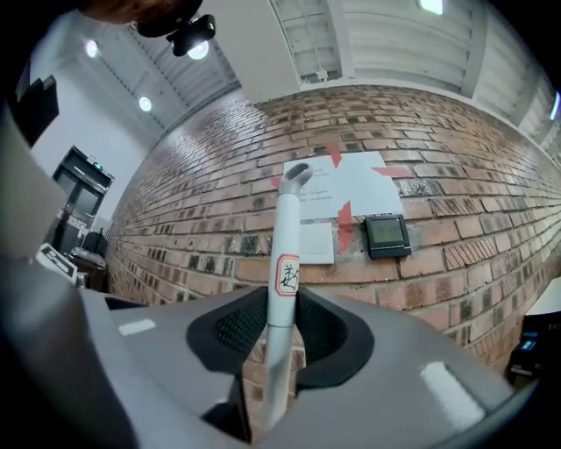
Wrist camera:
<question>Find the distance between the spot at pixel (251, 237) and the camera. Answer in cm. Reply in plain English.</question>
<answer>Depth: 33.6 centimeters.</answer>
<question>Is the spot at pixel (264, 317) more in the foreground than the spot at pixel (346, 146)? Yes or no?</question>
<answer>Yes</answer>
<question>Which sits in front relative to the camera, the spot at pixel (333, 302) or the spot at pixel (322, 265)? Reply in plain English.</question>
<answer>The closer one is the spot at pixel (333, 302).</answer>
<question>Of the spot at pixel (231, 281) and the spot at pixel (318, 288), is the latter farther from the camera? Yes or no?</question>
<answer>No</answer>
